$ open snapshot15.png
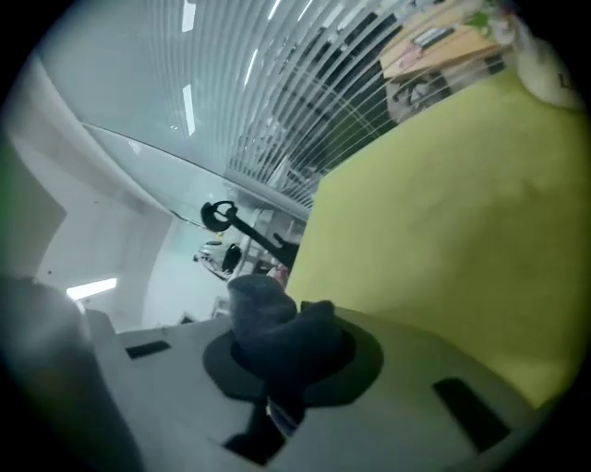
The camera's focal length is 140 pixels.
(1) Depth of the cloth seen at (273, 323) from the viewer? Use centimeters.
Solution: Approx. 8.0 cm
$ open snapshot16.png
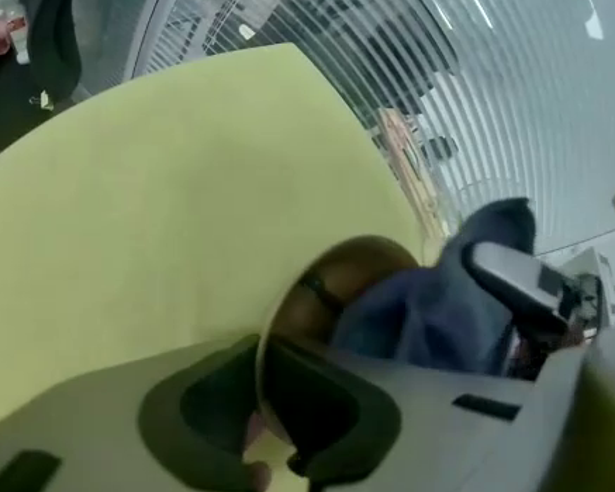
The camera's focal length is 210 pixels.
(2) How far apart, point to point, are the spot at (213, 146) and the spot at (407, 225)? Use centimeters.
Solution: Approx. 41.3 cm
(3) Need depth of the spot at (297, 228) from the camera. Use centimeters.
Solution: Approx. 17.7 cm
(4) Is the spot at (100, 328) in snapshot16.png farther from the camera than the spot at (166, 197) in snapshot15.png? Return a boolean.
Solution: False
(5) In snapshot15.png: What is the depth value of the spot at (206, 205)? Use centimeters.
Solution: Approx. 64.9 cm
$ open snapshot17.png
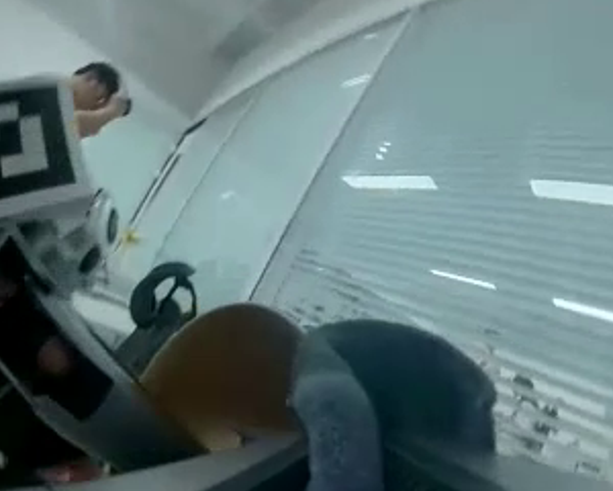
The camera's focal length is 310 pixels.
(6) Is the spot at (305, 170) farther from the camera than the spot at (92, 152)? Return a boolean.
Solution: False
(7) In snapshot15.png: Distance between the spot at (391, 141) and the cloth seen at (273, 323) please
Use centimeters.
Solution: Approx. 33.0 cm
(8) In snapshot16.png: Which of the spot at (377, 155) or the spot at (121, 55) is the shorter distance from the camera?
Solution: The spot at (377, 155)
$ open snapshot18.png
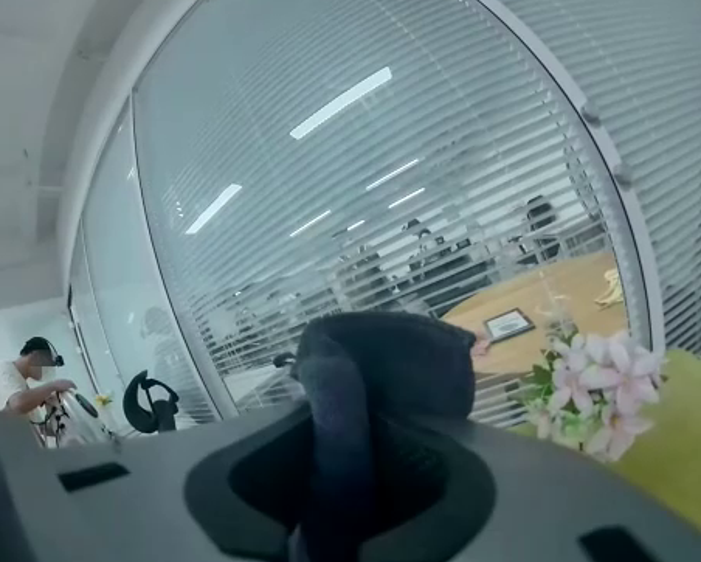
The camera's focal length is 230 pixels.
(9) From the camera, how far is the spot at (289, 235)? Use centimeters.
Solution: Approx. 46.1 cm
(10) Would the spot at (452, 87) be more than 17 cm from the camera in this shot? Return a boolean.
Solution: True
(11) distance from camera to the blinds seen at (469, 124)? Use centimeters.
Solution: Approx. 31.2 cm
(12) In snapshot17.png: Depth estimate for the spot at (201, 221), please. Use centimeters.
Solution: Approx. 135.4 cm
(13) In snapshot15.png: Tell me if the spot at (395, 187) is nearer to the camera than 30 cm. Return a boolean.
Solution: True
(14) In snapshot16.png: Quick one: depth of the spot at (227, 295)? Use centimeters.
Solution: Approx. 11.6 cm
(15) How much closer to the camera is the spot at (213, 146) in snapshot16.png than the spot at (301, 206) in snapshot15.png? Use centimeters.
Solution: 62.5 cm
